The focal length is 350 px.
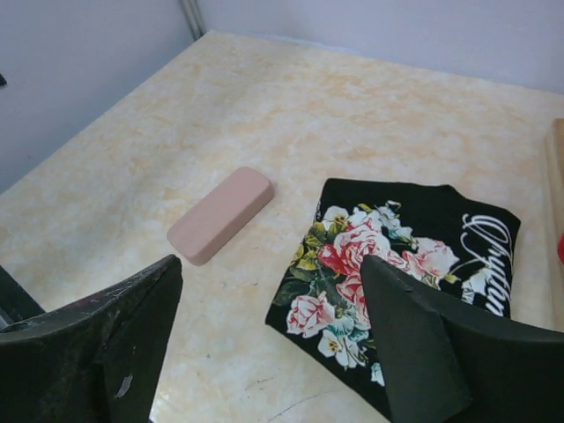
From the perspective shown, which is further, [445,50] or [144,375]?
[445,50]

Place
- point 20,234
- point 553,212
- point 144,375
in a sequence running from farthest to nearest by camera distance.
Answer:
point 20,234
point 553,212
point 144,375

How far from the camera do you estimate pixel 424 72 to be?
0.64 m

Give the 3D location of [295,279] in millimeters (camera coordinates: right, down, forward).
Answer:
(17, 79, 418)

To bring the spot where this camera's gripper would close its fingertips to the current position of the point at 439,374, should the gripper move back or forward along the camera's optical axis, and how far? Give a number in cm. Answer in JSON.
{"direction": "back", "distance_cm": 6.8}

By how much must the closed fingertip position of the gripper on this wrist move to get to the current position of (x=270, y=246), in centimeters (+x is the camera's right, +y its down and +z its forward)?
(-1.1, 2.3, 32.4)

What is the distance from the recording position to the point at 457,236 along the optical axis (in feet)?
1.30

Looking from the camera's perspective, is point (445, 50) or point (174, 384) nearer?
point (174, 384)

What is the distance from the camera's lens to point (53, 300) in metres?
0.49

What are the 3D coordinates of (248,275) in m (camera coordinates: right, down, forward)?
(-0.044, 0.080, 0.454)

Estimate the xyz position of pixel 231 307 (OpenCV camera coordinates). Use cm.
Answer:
(-6.3, 11.7, 43.1)

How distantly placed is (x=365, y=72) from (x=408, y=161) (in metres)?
0.25

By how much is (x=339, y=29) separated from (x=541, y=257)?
1.825 feet

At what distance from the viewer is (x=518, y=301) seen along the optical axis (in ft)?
1.22

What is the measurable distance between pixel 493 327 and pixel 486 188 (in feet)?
1.52

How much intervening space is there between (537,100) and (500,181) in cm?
19.0

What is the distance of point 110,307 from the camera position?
0.290 feet

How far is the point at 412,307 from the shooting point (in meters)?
0.10

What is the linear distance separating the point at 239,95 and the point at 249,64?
11.3 cm

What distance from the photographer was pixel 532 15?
499 mm

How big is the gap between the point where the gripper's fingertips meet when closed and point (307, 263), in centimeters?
27.5

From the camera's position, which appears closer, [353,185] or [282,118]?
[353,185]

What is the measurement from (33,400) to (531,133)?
0.63m

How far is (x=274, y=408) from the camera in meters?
0.36

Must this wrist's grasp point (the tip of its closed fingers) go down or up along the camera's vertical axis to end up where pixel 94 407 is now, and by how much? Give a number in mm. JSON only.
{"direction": "down", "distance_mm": 24}

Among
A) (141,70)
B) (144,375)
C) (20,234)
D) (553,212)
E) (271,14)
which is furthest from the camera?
(141,70)

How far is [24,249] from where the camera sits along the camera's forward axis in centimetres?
55.6
